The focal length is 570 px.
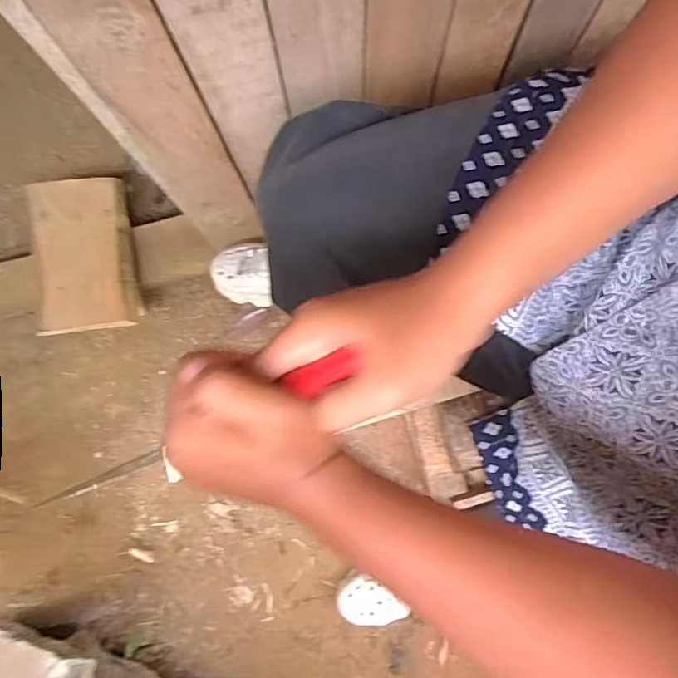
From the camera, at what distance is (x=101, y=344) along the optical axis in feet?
3.99

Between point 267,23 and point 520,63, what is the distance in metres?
0.36

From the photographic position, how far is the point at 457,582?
267mm

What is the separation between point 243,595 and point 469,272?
105.0cm

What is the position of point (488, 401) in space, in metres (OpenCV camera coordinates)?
(0.132, 0.055, 0.498)

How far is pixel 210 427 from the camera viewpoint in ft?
0.96

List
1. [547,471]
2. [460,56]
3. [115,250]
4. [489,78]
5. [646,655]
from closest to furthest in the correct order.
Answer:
1. [646,655]
2. [547,471]
3. [460,56]
4. [489,78]
5. [115,250]

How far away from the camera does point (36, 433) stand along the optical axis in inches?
44.83

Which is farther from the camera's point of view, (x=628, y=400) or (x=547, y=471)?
(x=547, y=471)

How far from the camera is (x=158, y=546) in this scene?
3.817 ft

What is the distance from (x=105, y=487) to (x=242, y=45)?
928 millimetres

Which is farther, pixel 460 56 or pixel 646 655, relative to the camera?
pixel 460 56

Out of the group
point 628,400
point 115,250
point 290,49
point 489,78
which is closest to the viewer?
point 628,400

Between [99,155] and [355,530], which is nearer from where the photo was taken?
[355,530]

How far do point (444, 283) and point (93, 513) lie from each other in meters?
1.09

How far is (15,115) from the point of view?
4.270ft

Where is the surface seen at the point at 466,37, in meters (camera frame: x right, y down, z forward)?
(0.141, -0.332, 0.626)

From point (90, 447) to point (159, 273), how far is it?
1.256 ft

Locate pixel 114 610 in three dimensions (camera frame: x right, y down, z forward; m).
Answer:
(-0.444, 0.536, 1.121)

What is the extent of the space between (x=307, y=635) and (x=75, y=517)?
0.52 m

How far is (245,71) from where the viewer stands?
576mm

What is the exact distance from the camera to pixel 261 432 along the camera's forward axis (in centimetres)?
28.9

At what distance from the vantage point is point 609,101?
0.889 ft
